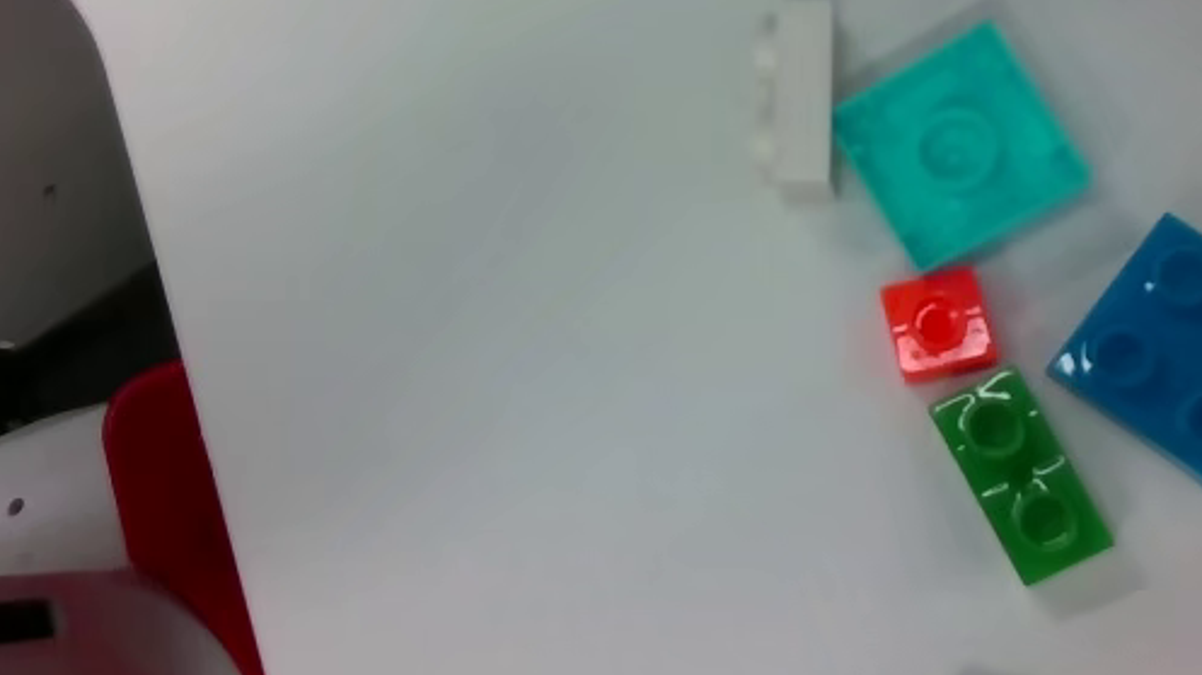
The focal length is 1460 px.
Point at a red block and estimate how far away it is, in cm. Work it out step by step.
Position in the image: (942, 330)
Opposite edges: (927, 277), (952, 373)
Size in pixels = √((952 - 927)² + (373 - 277)²) = 99 px
True size ≈ 1.6 cm
Distance from the camera = focal length · true size / size in pixels = 1460 · 1.6 / 99 = 23.6 cm
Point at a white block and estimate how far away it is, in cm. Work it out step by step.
Position in the image: (792, 143)
Opposite edges: (792, 202), (796, 1)
Size in pixels = √((796 - 792)² + (202 - 1)²) = 201 px
True size ≈ 3.4 cm
Distance from the camera = focal length · true size / size in pixels = 1460 · 3.4 / 201 = 24.7 cm
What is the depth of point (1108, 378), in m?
0.225
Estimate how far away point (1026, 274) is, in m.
0.242
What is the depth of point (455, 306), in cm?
26.2
